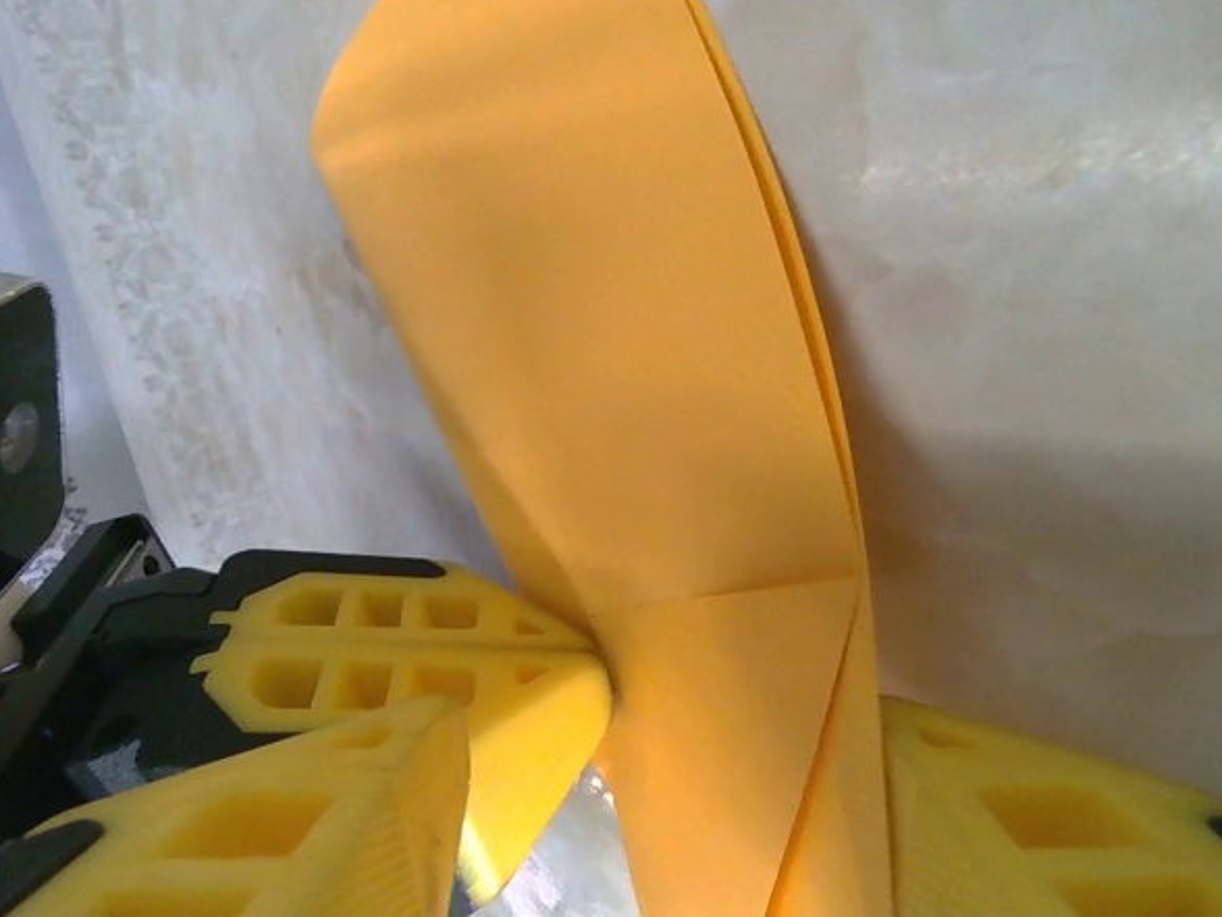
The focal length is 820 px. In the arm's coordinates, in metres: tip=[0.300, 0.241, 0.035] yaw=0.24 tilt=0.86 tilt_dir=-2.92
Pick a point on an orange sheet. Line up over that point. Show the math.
Orange sheet: at (541, 148)
Going straight down, the gripper lands at: (781, 653)
Offset right in the image ≈ -0.050 m
Offset up in the image ≈ 0.058 m
Image right, in the arm's axes = (cos(yaw), sin(yaw)) = (cos(0.24), sin(0.24)) = (0.971, 0.238)
Image up, in the arm's axes = (-sin(yaw), cos(yaw)) = (-0.238, 0.971)
Move = offset right × image right + offset up × image up = -0.050 × (0.971, 0.238) + 0.058 × (-0.238, 0.971) = (-0.062, 0.044) m
Goal = tip + move = (0.300, 0.241) + (-0.062, 0.044) = (0.238, 0.285) m
Length of the move = √((-0.062)² + 0.044²) = 0.076 m
Lined up already (within 0.02 m)? 0.076 ≥ 0.02, so no
